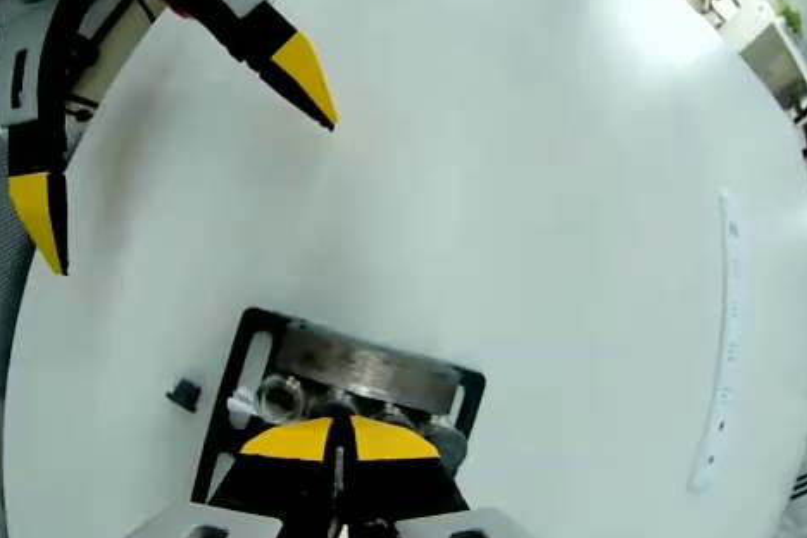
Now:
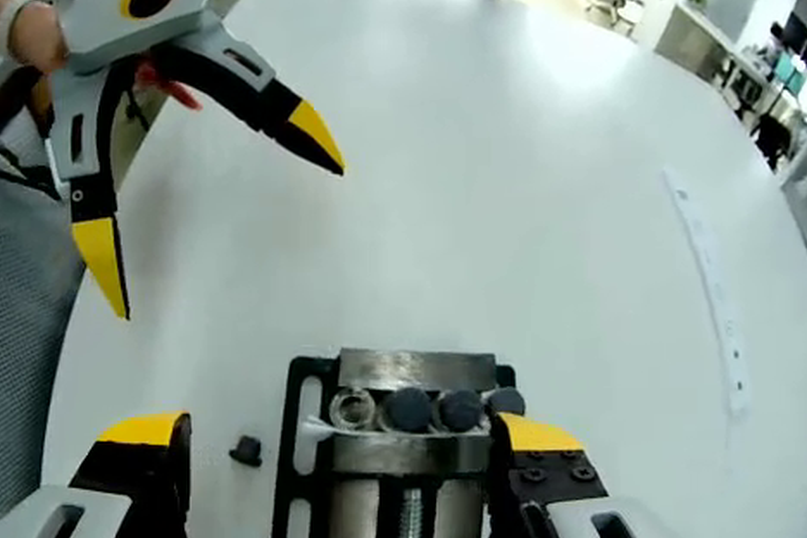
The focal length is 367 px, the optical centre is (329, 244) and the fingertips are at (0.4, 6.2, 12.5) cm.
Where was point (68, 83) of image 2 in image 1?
[14, 12]
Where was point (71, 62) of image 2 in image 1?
out of view
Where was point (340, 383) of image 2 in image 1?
[278, 364]
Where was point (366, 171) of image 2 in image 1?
[379, 115]
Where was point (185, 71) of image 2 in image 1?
out of view
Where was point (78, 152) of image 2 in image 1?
[18, 95]
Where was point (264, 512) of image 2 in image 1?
[192, 457]
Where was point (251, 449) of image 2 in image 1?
[188, 395]
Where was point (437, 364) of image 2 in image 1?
[396, 367]
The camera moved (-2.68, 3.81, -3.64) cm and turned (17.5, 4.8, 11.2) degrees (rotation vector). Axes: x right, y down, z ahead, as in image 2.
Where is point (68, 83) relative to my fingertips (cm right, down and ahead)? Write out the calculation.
In image 1: (14, 12)
Lens distortion: too large to triangulate
Depth ≈ 14.0 cm
Right of the camera ≈ -13.5 cm
Down from the camera ≈ -8.3 cm
Offset = (right, down, depth) − fingertips = (-13.5, -8.3, 14.0) − (0.4, 6.2, 12.5) = (-13.9, -14.5, 1.5) cm
Between the fingers? no
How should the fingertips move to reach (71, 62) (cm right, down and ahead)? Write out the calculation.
In image 1: out of view, so can't triangulate
Depth ≈ 13.3 cm
Right of the camera ≈ -12.9 cm
Down from the camera ≈ -9.1 cm
Offset = (right, down, depth) − fingertips = (-12.9, -9.1, 13.3) − (0.4, 6.2, 12.5) = (-13.3, -15.3, 0.8) cm
Between the fingers? no
